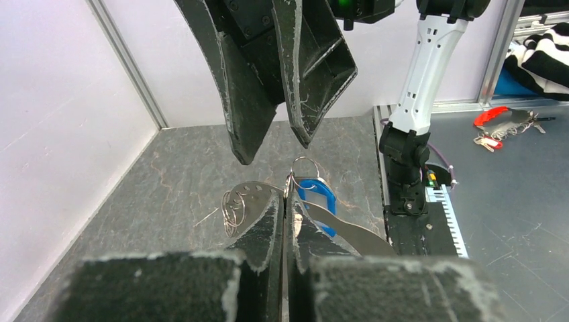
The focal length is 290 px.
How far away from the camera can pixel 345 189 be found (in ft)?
2.150

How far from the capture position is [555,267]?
0.458 m

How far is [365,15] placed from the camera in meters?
0.273

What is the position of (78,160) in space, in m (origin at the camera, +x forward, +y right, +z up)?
(0.725, -0.530, 0.003)

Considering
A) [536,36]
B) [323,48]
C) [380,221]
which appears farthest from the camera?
[536,36]

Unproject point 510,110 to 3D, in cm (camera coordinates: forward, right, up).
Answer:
(75.3, 58.2, 13.6)

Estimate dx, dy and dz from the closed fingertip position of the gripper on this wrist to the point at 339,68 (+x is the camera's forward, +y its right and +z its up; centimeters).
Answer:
(3.9, 3.5, 8.0)

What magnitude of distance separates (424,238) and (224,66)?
1.648 feet

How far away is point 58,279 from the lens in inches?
23.63

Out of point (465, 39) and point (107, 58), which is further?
point (107, 58)

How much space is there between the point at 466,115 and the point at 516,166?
209mm

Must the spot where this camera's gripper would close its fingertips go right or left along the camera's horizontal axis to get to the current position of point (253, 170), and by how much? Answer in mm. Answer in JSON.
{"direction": "left", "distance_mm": 89}

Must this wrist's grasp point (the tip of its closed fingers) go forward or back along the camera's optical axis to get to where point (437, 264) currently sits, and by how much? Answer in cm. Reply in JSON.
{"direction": "back", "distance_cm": 11.7}

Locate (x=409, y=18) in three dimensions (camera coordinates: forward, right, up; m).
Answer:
(0.697, 0.292, 0.348)

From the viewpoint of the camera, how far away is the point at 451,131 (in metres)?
0.739

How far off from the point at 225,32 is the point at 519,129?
31.14 inches

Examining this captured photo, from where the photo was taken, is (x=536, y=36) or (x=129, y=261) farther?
(x=536, y=36)

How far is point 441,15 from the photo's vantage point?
17.27 inches

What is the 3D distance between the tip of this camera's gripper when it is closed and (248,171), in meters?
0.613

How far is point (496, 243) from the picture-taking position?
0.503 meters

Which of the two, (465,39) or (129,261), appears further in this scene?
(465,39)

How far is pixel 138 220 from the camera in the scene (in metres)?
0.690

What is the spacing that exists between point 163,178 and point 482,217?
752mm

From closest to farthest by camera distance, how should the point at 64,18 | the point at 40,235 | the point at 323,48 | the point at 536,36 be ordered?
the point at 323,48 → the point at 40,235 → the point at 64,18 → the point at 536,36

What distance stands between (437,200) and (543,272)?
19.3 centimetres

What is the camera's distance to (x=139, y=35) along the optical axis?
82.6 cm

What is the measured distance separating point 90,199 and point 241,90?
0.769m
